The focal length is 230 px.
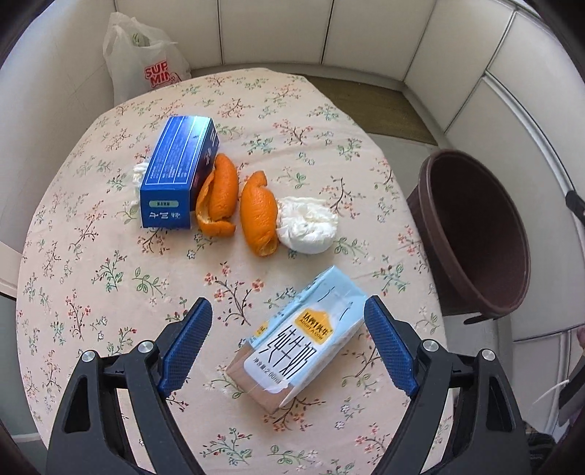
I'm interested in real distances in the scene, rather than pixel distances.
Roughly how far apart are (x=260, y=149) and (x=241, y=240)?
121 millimetres

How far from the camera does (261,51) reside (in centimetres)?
64.6

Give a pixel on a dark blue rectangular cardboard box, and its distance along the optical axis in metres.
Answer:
(176, 175), 0.190 metres

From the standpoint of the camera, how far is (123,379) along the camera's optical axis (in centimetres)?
5.4

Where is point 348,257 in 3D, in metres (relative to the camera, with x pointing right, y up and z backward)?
(0.059, -0.016, -0.216)

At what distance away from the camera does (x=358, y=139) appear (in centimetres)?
28.9

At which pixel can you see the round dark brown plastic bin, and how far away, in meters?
[475,234], 0.341 meters

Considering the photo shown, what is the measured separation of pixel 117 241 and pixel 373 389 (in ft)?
1.012

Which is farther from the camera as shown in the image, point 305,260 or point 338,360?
point 305,260

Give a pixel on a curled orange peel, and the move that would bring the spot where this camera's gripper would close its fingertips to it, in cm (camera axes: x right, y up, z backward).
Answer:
[260,219], offset (-2.4, 5.4, -6.4)

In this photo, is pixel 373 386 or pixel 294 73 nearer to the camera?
pixel 373 386

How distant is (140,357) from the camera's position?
6.1 centimetres

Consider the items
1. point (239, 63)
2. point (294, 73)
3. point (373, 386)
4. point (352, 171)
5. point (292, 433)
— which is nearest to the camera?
point (292, 433)

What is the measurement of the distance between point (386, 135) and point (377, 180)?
1.859 ft

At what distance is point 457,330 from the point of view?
0.436m

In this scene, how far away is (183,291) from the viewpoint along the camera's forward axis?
191mm

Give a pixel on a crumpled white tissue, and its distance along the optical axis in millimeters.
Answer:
(309,228), 186 millimeters

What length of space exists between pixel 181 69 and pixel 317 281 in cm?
88.1

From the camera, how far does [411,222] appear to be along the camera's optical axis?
239 millimetres

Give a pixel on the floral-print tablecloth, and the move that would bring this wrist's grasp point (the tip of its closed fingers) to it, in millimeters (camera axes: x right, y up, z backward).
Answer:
(110,278), offset (-193, -5, -56)

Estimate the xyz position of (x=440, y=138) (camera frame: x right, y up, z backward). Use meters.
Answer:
(0.600, 0.408, -0.669)

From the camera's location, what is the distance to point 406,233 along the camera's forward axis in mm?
232
